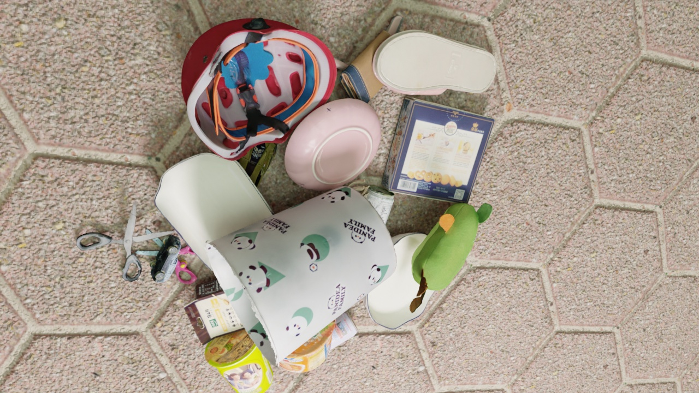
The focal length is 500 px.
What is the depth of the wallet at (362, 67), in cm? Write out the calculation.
Opposite edges: (391, 34), (342, 85)
Real size across the line of sight ≈ 12.3 cm
Size in the image = sqrt((391 - 342)^2 + (85 - 34)^2) = 71 px
Distance from the camera = focal length * real size / size in the image = 500 * 12.3 / 71 = 86.6 cm
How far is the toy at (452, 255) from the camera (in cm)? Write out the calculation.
Opposite edges: (489, 204), (409, 310)
Real size across the line of sight ≈ 25.6 cm
Size in the image = sqrt((489 - 409)^2 + (310 - 204)^2) = 133 px
Distance from the camera = focal length * real size / size in the image = 500 * 25.6 / 133 = 96.2 cm
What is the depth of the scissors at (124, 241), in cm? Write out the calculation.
Opposite edges: (77, 236), (137, 279)
Real size across the line of sight ≈ 12.9 cm
Size in the image = sqrt((137 - 77)^2 + (279 - 236)^2) = 74 px
Distance from the camera = focal length * real size / size in the image = 500 * 12.9 / 74 = 87.2 cm
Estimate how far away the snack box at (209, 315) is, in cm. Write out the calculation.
Opposite edges: (197, 284), (224, 334)
Real size across the line of sight ≈ 10.7 cm
Size in the image = sqrt((224 - 197)^2 + (334 - 284)^2) = 57 px
Distance from the camera = focal length * real size / size in the image = 500 * 10.7 / 57 = 93.9 cm
